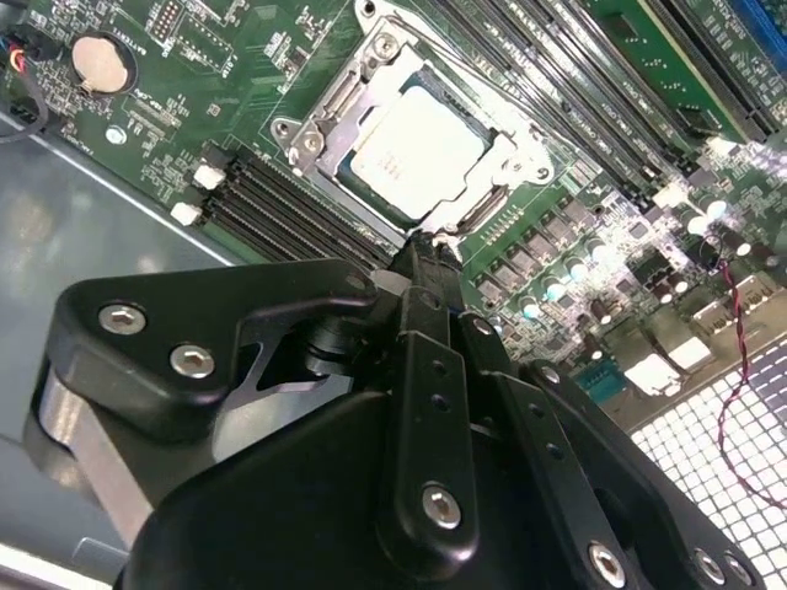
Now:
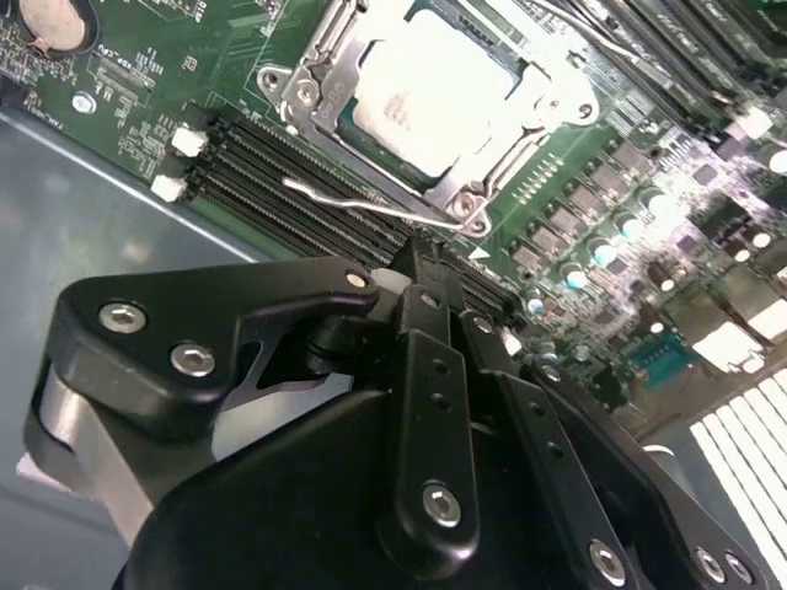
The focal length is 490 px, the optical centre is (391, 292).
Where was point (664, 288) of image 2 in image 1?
[603, 322]
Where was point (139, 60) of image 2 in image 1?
[169, 104]
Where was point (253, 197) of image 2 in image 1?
[258, 224]
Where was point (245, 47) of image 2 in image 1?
[262, 101]
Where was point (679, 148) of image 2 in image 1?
[617, 207]
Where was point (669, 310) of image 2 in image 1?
[608, 340]
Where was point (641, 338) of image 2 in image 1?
[585, 363]
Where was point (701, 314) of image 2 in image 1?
[633, 345]
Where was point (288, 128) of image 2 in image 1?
[294, 170]
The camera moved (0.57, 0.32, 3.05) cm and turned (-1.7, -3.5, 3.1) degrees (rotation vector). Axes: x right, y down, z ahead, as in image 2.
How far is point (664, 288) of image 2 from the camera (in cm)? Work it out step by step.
In image 1: (603, 322)
Lens distortion: small
With the camera's turn undone = (603, 322) rotated by (1.7, 3.5, -3.1) degrees = (640, 295)
Shift in x = 640 − 664 = -24 px
Pixels from centre = 640 − 391 = 249 px
Depth = (focal length × move right − pixels from centre × move ahead) / shift = (490 × 0.57 − 249 × 3.05) / (-24) = (279.3 − 759.45) / (-24) = -480.15 / (-24) = 20.0 cm
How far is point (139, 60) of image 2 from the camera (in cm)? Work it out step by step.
In image 1: (169, 104)
Lens distortion: small
With the camera's turn undone = (169, 104) rotated by (1.7, 3.5, -3.1) degrees = (192, 104)
Shift in x = 192 − 139 = 53 px
Pixels from centre = 192 − 391 = -199 px
Depth = (focal length × move right − pixels from centre × move ahead) / shift = (490 × 0.57 − (-199) × 3.05) / 53 = (279.3 − (-606.95)) / 53 = 886.25 / 53 = 16.7 cm
